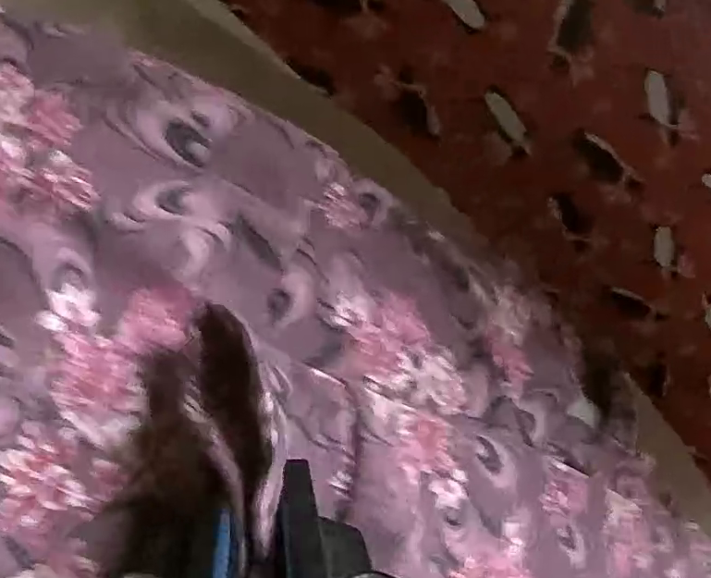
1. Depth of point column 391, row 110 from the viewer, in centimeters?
37.5 cm.
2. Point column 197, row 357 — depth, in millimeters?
147 mm.
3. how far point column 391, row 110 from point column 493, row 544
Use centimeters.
28.4 cm.
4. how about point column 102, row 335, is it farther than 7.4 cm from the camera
Yes.
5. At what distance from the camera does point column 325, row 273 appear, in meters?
0.195 m.
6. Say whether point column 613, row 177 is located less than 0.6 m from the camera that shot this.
Yes.
